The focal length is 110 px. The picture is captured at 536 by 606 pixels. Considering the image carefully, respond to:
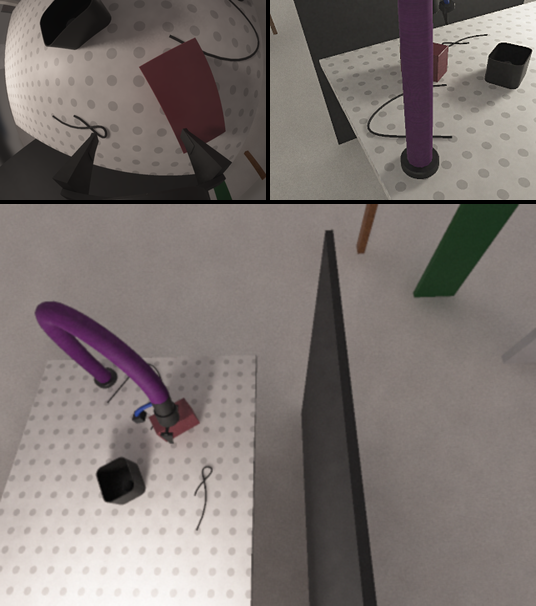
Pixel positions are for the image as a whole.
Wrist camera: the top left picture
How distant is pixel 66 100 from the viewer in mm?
266

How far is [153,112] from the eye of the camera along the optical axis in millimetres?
231

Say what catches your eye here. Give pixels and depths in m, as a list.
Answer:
- bin (77, 27): 0.142 m
- box (186, 91): 0.112 m

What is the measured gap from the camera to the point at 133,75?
0.707ft

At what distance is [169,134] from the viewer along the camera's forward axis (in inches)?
9.43

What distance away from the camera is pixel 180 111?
12.0 centimetres

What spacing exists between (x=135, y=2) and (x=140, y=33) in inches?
3.20

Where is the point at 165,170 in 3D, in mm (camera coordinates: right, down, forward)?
(103, 223, 279)

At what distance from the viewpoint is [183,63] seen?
0.341 ft

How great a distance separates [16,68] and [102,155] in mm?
606

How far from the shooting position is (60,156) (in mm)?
560

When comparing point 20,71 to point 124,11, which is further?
point 20,71

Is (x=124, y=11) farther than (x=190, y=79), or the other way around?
(x=124, y=11)

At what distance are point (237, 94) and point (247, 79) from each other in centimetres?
5.7

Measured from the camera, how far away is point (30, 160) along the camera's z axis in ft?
1.379

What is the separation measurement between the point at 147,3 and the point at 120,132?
311mm

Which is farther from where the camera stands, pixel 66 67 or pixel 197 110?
pixel 66 67

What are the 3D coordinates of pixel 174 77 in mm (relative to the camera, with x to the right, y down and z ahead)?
(46, -25, 110)
